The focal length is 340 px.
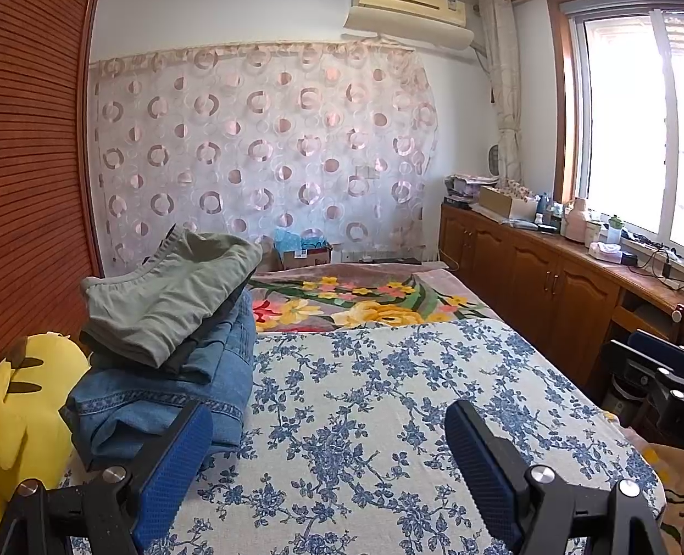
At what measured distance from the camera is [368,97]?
2.010 metres

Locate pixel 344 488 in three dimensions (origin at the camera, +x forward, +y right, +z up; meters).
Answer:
(0.270, 0.004, -0.193)

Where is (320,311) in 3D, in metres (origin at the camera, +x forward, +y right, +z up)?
(1.213, -0.079, -0.121)

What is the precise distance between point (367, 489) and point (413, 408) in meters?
0.131

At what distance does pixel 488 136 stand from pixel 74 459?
2.782 meters

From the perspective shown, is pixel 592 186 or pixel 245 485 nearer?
pixel 245 485

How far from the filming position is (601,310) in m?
1.146

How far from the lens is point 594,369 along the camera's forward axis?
3.902 ft

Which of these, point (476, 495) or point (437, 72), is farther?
point (437, 72)

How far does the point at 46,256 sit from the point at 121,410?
2.918 feet

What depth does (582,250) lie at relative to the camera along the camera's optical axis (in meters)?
1.373

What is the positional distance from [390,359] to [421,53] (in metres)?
2.327

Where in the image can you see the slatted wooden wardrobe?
(7, 169)

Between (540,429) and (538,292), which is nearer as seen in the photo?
(540,429)

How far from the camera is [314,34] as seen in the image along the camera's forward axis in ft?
5.876

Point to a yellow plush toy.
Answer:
(23, 416)

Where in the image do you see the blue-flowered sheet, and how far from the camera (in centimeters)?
(364,443), 32.4 centimeters

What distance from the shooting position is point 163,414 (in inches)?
9.79

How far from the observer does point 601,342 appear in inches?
45.00

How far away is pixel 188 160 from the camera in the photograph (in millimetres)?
1865
